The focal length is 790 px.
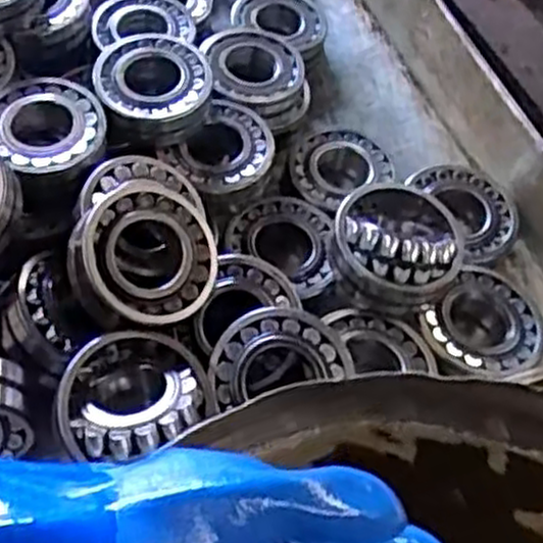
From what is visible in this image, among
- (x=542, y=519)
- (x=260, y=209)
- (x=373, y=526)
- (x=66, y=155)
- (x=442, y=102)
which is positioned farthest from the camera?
(x=442, y=102)

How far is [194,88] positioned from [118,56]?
8.7 centimetres

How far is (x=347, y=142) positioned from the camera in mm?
801

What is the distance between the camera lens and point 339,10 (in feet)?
3.074

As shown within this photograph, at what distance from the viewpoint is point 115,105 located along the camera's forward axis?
2.263ft

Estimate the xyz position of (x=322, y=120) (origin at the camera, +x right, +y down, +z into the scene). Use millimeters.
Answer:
(55, -166, 862)

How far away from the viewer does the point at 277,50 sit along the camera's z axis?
31.50 inches

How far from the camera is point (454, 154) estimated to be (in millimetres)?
843

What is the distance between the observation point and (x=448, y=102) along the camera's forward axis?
855 millimetres

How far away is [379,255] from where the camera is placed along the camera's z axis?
0.671 metres

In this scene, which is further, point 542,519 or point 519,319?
point 519,319

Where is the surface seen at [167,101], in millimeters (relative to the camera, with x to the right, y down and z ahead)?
(-93, -153, 697)

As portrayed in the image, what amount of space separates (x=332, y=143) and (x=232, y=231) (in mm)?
151

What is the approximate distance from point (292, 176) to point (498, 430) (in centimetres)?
34.0

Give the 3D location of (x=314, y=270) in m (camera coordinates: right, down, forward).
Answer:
(0.038, -0.003, 0.723)

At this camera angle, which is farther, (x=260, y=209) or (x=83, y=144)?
(x=260, y=209)

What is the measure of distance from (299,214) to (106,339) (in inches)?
9.62

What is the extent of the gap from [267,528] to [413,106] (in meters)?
0.691

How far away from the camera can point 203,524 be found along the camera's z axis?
9.69 inches

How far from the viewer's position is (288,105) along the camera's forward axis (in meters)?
0.792

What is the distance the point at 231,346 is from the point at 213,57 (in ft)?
1.033

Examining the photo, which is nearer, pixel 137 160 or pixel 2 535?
pixel 2 535

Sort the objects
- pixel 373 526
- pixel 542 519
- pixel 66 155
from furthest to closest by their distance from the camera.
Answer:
1. pixel 66 155
2. pixel 542 519
3. pixel 373 526
